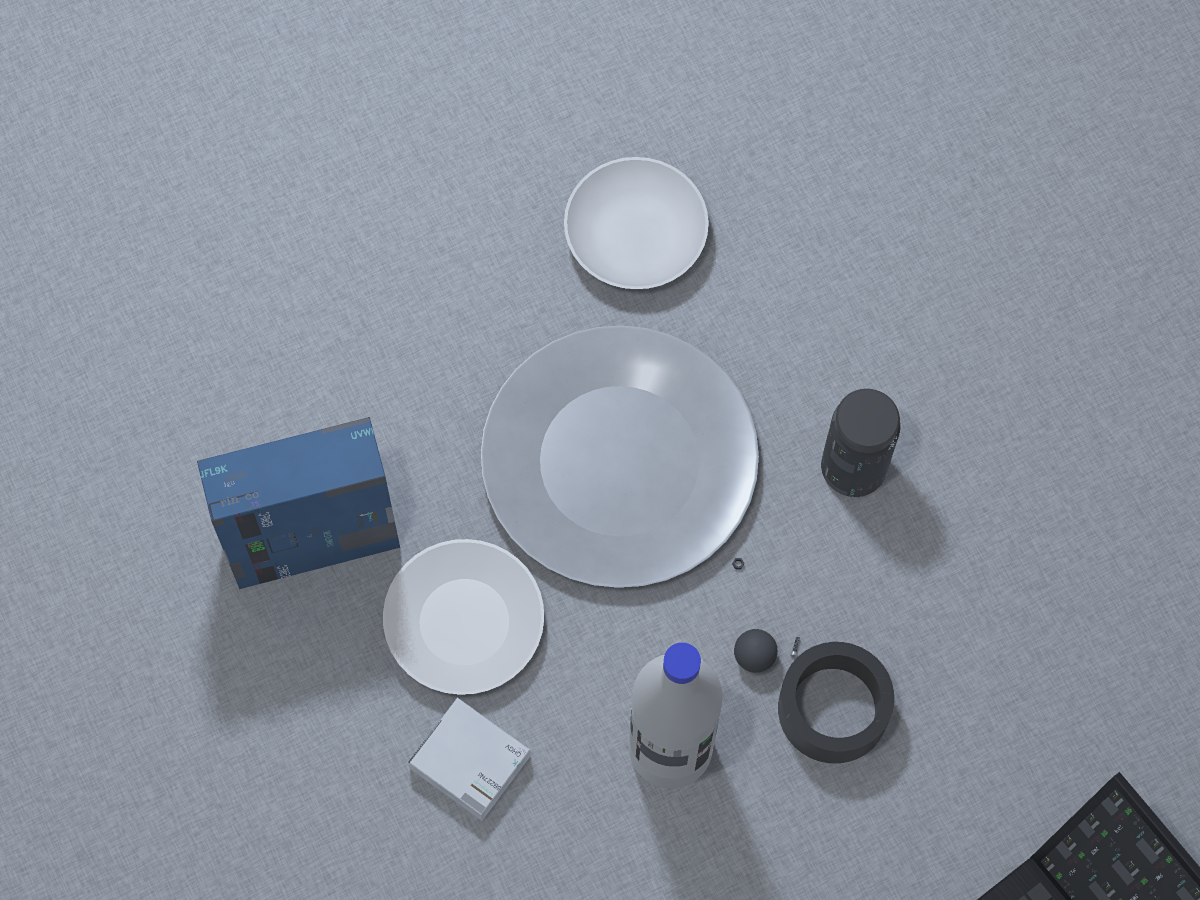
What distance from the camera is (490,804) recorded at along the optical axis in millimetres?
2420

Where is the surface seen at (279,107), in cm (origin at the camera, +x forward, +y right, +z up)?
(267.1, -31.5, 33.7)

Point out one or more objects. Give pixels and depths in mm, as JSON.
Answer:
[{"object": "jar", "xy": [860, 442], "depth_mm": 2414}, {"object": "box", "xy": [300, 503], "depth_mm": 2333}]

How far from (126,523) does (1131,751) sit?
94.8 centimetres

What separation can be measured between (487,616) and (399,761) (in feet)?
0.512

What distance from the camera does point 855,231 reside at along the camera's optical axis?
2.631 metres

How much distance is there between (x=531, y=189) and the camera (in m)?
2.644

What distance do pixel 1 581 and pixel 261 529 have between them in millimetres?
297

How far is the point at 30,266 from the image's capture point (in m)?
2.613

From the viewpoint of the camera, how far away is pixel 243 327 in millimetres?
2593

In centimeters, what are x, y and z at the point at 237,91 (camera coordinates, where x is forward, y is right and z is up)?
(267.7, -35.8, 35.4)

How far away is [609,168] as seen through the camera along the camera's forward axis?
103.09 inches

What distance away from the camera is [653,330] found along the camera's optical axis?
2.572 metres

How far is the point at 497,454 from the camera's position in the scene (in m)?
2.534

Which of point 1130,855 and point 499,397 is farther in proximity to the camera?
point 499,397

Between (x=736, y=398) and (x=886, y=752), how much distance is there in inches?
14.17

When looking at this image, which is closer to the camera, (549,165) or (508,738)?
(508,738)
